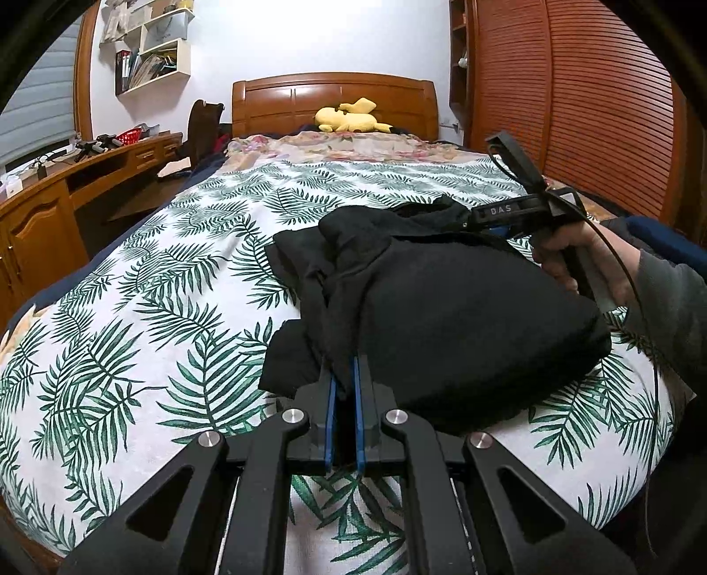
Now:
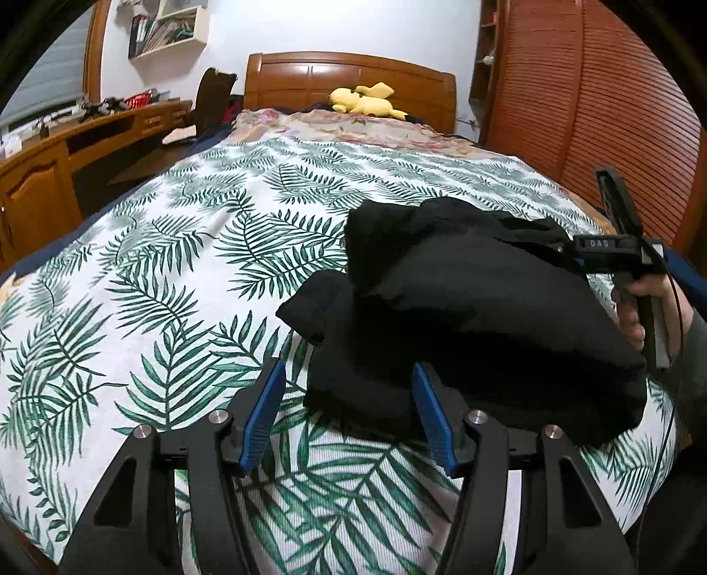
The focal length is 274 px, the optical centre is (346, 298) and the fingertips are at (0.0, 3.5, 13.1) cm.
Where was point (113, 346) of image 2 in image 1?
[149, 357]
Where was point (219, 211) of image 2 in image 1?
[228, 236]
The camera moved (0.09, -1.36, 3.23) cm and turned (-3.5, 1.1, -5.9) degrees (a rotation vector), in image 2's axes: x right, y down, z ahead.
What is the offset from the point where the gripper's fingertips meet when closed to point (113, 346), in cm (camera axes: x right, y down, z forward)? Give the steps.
Match in image 1: (149, 357)
Lens distortion: too large to triangulate
Depth by eye ≈ 13.5 cm
Right of the camera ≈ -16.0 cm
Down from the camera ≈ 3.3 cm
Offset = (right, down, depth) − fingertips = (-16.0, 3.3, 13.5) − (0.0, 3.5, 13.1) = (-16.0, -0.2, 0.4) cm
Between the fingers? no
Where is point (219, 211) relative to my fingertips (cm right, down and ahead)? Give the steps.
Match in image 1: (228, 236)
Lens distortion: too large to triangulate
Depth by eye ≈ 29.7 cm
Right of the camera ≈ -15.5 cm
Down from the camera ≈ -10.7 cm
Offset = (right, down, depth) − fingertips = (-15.5, -10.7, 29.7) − (0.0, 3.5, 13.1) = (-15.5, -14.2, 16.6) cm
Between the fingers? no
